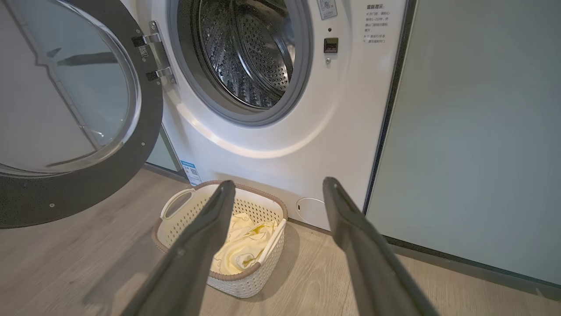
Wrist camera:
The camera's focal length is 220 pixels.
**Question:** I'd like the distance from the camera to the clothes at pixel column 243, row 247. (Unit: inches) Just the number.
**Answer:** 17.2

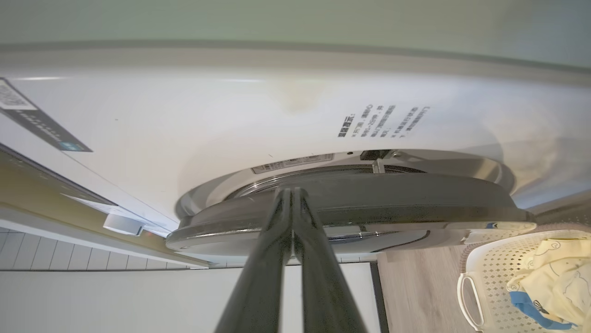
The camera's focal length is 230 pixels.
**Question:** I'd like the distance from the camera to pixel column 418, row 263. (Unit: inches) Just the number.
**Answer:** 36.5

